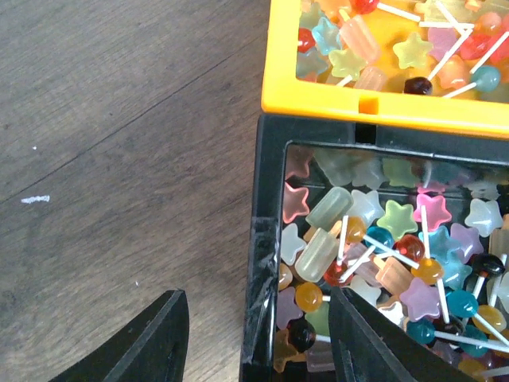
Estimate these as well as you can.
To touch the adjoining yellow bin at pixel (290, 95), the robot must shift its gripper 1.0 centimetres right, 5.8 centimetres up and 3.3 centimetres forward.
